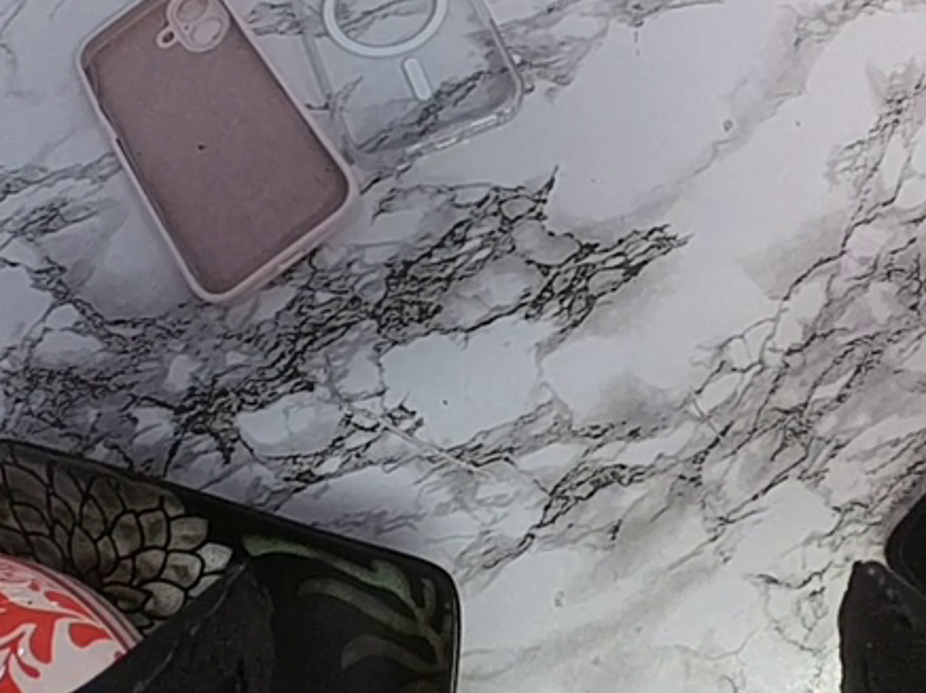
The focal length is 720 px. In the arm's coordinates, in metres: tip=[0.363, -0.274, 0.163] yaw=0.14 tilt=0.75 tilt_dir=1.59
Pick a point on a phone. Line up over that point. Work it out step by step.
Phone: at (240, 179)
Spot straight below the gripper: (508, 529)
Error right in the image ≈ -0.108 m
Error up in the image ≈ 0.131 m
Image right, in the arm's axes = (cos(yaw), sin(yaw)) = (cos(0.14), sin(0.14)) = (0.990, 0.140)
Image up, in the arm's axes = (-sin(yaw), cos(yaw)) = (-0.140, 0.990)
Move = error right × image right + error up × image up = -0.108 × (0.990, 0.140) + 0.131 × (-0.140, 0.990) = (-0.125, 0.115) m
Goal = tip + move = (0.363, -0.274) + (-0.125, 0.115) = (0.238, -0.159) m
Length of the move = √((-0.125)² + 0.115²) = 0.170 m
Lined up before moving (within 0.02 m)? 0.170 ≥ 0.02, so no
